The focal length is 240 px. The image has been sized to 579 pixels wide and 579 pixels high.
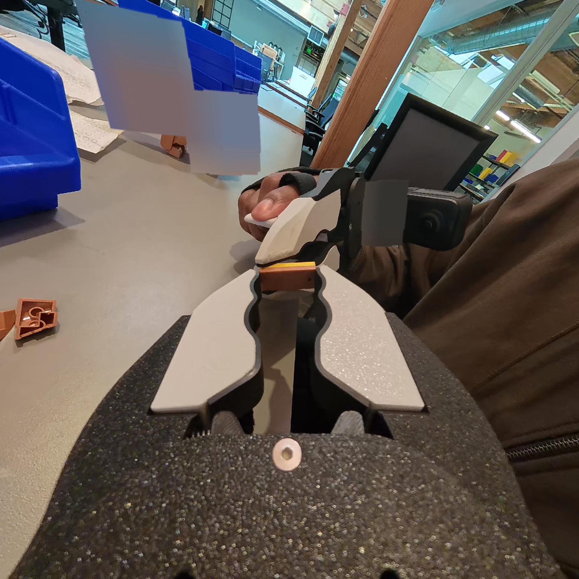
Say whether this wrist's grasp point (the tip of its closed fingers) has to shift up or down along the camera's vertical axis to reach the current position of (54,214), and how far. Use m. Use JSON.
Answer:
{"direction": "up", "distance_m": 0.055}

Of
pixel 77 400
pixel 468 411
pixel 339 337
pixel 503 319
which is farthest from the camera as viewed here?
pixel 503 319

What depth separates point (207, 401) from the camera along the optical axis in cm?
6.4

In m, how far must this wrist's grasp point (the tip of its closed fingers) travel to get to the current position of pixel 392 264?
0.281

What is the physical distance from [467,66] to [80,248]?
455.7cm

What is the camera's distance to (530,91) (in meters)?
3.600

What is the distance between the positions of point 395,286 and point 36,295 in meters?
0.400

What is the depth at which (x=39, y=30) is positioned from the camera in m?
2.936

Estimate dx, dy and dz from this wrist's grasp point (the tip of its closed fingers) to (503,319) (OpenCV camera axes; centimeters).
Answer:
(21.2, 3.9, 9.6)

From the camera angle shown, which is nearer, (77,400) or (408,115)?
(77,400)

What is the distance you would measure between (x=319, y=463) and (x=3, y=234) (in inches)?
10.37

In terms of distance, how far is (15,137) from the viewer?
194 mm

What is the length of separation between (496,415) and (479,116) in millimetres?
3092

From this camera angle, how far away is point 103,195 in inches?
9.99

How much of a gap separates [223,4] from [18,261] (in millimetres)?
7463

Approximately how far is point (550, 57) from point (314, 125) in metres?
3.860

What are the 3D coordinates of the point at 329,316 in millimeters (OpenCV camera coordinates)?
(15, 10, 93)

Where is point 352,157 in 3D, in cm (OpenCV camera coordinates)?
(84.9, -177.8, 328.0)

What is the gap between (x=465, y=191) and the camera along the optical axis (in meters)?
4.504

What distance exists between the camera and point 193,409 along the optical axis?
6.2cm

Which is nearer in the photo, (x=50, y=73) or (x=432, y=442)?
(x=432, y=442)

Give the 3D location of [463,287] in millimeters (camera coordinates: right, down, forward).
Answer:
(213, -2, 298)

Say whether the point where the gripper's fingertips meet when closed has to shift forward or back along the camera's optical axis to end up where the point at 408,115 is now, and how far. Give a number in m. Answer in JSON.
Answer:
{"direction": "forward", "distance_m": 0.508}

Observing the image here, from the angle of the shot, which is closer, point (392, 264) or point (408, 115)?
point (392, 264)

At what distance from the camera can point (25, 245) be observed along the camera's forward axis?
0.589 feet

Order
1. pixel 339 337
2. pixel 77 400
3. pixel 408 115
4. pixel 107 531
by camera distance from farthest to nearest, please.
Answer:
1. pixel 408 115
2. pixel 77 400
3. pixel 339 337
4. pixel 107 531

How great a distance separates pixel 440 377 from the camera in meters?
0.069
